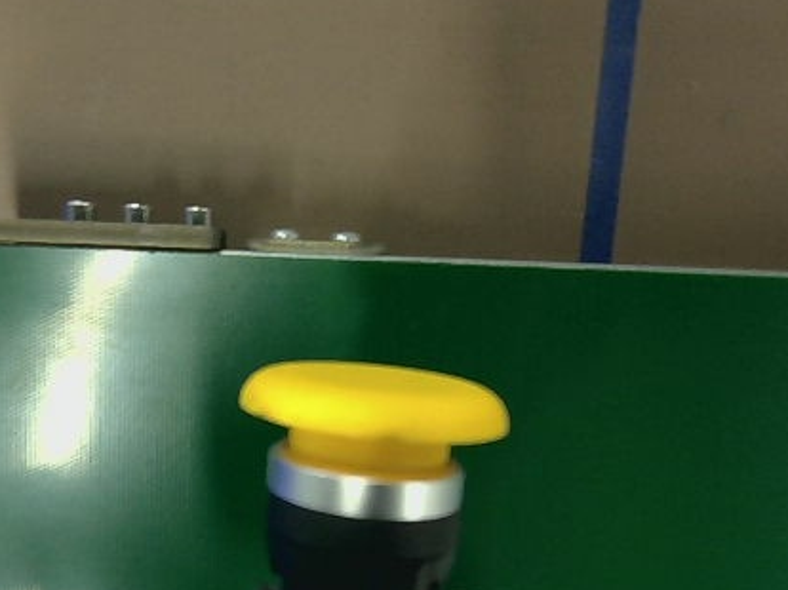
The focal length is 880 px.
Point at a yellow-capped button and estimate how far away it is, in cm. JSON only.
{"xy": [368, 419], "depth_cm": 12.2}
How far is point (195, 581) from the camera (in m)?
0.220
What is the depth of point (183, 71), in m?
0.268
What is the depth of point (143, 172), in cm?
27.2
